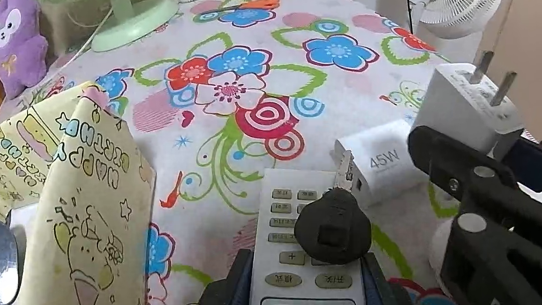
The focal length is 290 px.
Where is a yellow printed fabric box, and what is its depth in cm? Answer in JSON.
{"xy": [67, 157], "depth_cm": 9.8}
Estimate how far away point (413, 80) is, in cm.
26.4
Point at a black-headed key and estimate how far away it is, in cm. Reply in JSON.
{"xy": [333, 231], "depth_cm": 10.6}
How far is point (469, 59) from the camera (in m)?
1.08
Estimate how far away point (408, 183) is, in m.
0.18
